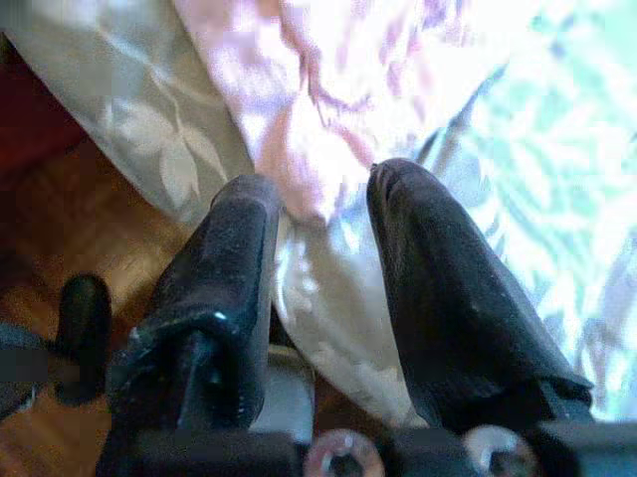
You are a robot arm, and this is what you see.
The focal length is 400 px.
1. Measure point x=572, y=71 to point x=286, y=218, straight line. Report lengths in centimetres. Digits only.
20.7
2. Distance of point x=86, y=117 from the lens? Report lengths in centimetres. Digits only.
28.3
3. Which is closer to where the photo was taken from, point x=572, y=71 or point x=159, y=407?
point x=159, y=407
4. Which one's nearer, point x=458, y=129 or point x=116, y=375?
point x=116, y=375
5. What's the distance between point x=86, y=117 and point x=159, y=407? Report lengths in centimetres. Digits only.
28.2
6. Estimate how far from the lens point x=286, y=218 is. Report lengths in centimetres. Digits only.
24.4
